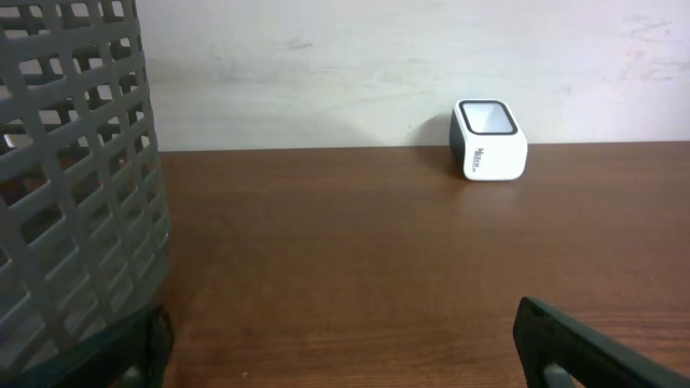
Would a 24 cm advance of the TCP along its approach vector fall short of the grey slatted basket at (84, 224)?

no

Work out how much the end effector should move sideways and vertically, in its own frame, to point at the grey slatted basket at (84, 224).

16.6 cm left and 4.1 cm down

